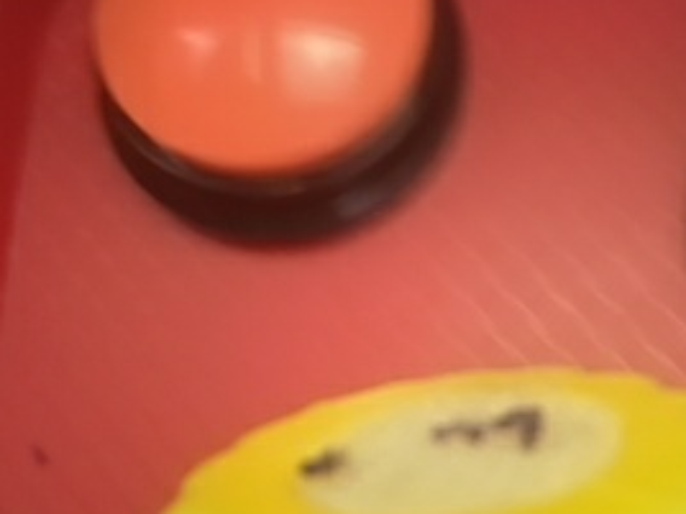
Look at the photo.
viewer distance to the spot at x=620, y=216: 19.5 centimetres.
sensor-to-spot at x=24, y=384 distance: 20.8 centimetres.
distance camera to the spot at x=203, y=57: 18.0 centimetres.
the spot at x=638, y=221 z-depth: 19.4 centimetres.
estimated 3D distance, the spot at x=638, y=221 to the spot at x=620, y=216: 0.4 centimetres.
